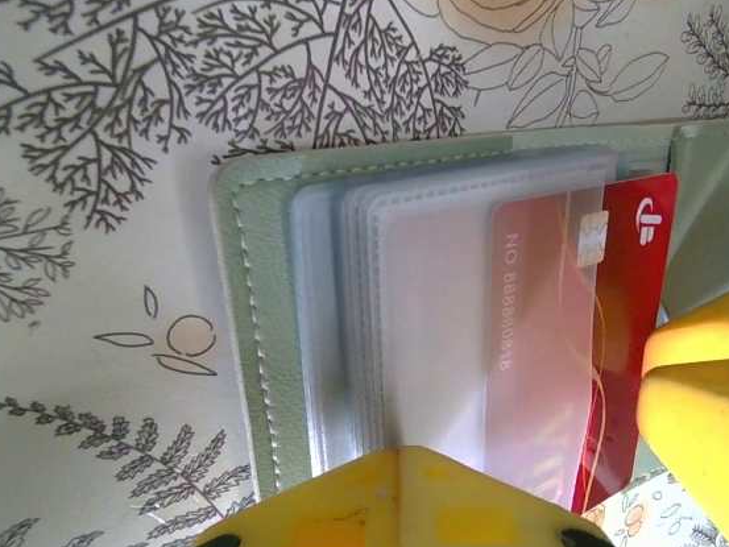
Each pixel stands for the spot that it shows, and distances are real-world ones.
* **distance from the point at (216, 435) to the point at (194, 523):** 18 mm.
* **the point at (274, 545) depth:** 62 mm.
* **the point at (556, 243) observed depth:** 97 mm.
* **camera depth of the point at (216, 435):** 91 mm.
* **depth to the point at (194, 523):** 93 mm.
